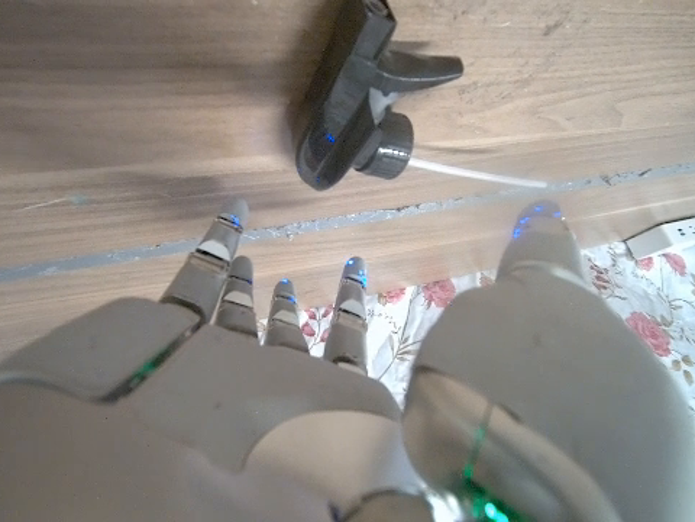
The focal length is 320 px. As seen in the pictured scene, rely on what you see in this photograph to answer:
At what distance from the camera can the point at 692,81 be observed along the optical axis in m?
0.240

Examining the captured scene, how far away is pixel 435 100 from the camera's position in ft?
0.598

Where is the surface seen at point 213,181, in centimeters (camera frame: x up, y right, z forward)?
(4.2, -7.8, 18.7)

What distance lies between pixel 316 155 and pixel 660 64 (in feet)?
0.731

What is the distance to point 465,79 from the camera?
17.4 centimetres

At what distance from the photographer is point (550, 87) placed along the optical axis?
0.658ft

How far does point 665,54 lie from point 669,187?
1.171ft

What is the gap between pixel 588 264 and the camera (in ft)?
2.211

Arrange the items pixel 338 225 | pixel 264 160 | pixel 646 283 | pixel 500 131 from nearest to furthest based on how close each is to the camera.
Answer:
1. pixel 264 160
2. pixel 500 131
3. pixel 338 225
4. pixel 646 283

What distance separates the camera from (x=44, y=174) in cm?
14.9

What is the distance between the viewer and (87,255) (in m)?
0.213

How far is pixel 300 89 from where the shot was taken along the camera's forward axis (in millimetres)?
150

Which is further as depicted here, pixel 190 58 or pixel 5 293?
pixel 5 293

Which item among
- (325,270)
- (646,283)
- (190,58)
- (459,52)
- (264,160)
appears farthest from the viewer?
(646,283)

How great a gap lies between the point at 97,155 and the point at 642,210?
0.694m

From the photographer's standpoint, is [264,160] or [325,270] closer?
[264,160]

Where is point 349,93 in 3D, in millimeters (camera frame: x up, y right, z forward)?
(64, 1, 137)

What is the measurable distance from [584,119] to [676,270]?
74.0cm

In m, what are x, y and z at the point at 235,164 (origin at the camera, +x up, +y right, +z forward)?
(0.049, -0.063, 0.180)

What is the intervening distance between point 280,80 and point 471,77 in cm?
10.0

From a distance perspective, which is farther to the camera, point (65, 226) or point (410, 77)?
point (65, 226)

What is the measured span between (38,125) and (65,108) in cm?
1.5

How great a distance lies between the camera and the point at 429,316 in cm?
55.2
